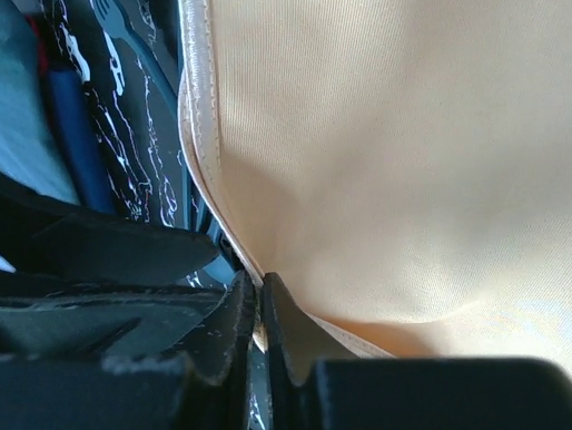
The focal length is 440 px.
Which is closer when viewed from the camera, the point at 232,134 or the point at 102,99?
the point at 232,134

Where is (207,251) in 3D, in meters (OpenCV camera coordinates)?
(-0.036, 0.016, 0.196)

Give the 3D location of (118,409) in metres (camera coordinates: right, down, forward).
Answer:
(-0.012, 0.014, 0.031)

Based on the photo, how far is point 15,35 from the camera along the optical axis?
27.7 cm

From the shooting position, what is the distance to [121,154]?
0.314 meters

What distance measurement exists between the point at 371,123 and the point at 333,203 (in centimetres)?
3.9

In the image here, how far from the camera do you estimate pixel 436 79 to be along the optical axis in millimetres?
131

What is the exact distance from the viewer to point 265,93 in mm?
167

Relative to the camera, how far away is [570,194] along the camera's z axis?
0.399ft

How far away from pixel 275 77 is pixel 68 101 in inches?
8.19

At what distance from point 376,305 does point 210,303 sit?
3.02 inches

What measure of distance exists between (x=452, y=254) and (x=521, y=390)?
5.07 inches

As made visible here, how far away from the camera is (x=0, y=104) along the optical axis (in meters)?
0.299

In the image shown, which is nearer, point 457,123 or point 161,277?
point 457,123

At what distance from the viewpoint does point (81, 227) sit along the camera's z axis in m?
0.173

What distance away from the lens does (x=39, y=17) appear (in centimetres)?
30.5
